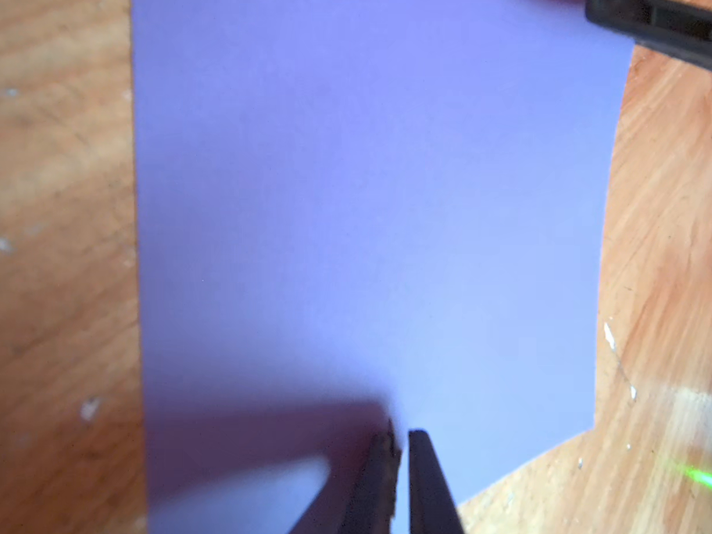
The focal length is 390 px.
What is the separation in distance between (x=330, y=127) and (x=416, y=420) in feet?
0.237

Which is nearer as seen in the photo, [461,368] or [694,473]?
[461,368]

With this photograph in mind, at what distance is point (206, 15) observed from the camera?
0.241 ft

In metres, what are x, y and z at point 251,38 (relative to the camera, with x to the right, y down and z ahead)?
(-0.021, -0.043, 0.077)

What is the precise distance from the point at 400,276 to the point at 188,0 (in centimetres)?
7.0

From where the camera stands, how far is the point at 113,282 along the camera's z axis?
0.070 m

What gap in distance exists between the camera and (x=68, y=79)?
0.214 ft

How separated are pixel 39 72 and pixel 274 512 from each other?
86mm

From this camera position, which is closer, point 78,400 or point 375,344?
point 78,400

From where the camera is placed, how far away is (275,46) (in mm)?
80

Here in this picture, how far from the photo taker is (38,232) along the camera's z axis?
65 millimetres

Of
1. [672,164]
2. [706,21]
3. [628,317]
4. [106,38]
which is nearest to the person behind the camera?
[106,38]

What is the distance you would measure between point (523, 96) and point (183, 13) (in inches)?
3.84

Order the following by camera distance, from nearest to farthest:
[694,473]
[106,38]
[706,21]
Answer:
[106,38]
[706,21]
[694,473]

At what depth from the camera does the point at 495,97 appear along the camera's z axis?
4.38 inches

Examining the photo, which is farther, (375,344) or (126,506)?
(375,344)

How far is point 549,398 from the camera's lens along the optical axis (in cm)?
13.5

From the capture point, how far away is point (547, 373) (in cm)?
13.4

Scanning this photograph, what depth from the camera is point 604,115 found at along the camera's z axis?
0.479 feet

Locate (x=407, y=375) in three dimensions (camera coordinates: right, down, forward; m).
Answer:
(0.014, 0.026, 0.102)

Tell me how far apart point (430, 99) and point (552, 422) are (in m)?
0.112

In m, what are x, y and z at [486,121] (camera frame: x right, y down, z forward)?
(0.039, -0.041, 0.110)
